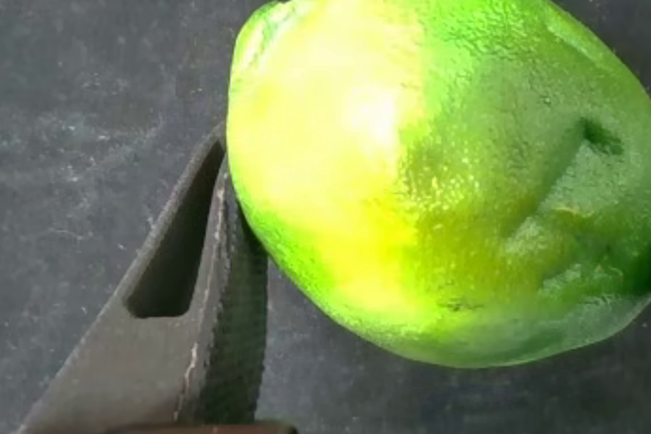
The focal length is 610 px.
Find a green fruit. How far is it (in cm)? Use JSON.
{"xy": [453, 148], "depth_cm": 7.4}
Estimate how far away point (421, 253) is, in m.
0.08
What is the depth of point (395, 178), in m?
0.07
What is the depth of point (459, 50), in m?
0.08
